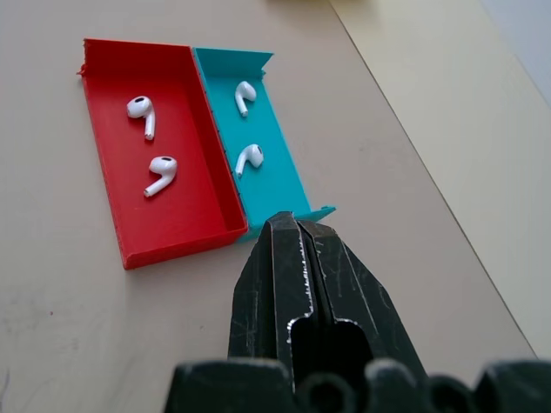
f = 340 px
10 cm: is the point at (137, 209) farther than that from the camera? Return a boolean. True
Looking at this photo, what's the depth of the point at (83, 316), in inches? Roughly 7 in
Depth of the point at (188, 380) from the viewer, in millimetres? Roughly 46 mm
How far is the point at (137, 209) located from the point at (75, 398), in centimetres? Roughly 11 cm
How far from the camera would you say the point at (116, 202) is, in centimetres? Roughly 21 cm
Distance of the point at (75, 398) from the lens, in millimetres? Roughly 171 mm
